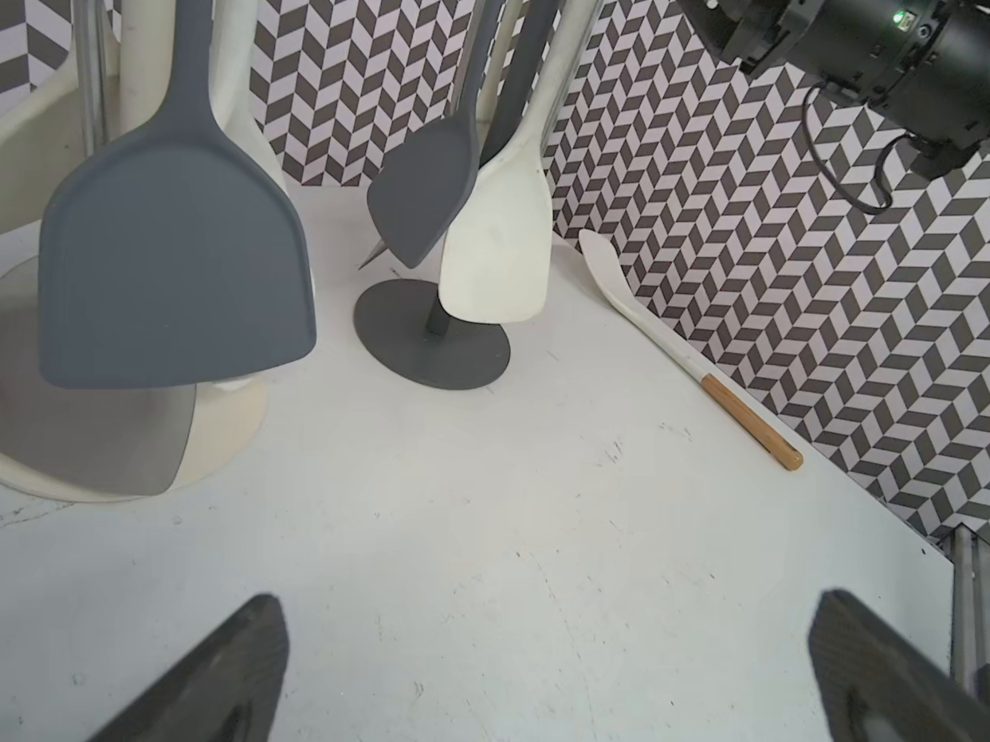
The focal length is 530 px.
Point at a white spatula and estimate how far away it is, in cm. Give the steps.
Pixel: (734, 399)
Opposite edges: (579, 237), (788, 470)
Span in pixels = sqrt((788 - 579)**2 + (470 - 237)**2) = 313 px
Physical span ~ 33.5 cm
Depth = focal length * physical span / span in pixels = 530 * 33.5 / 313 = 56.7 cm
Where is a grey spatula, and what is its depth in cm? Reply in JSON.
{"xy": [176, 280], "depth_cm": 21.0}
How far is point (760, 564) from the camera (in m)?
0.412
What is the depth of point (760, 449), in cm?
53.3
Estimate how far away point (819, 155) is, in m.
0.603
